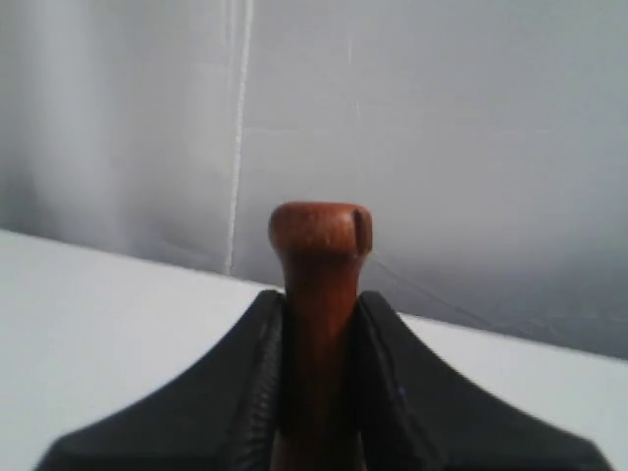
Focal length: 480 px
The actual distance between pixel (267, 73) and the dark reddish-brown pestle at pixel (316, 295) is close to 41.3 cm.
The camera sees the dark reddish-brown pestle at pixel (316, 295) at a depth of 10.6 cm.
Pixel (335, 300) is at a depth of 10.6 cm.
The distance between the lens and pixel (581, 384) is 36.8 cm.
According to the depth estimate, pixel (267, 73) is 48.4 cm from the camera.
